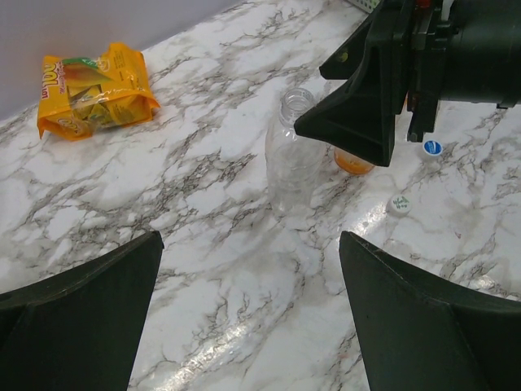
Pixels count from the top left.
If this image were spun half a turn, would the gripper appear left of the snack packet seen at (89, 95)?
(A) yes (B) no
(A) yes

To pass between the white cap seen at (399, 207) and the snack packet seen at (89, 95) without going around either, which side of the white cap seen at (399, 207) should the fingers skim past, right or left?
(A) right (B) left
(B) left

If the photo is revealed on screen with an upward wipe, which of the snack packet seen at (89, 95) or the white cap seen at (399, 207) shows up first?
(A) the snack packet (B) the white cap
(B) the white cap

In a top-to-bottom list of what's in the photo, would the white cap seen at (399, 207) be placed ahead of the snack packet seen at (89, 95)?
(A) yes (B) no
(B) no

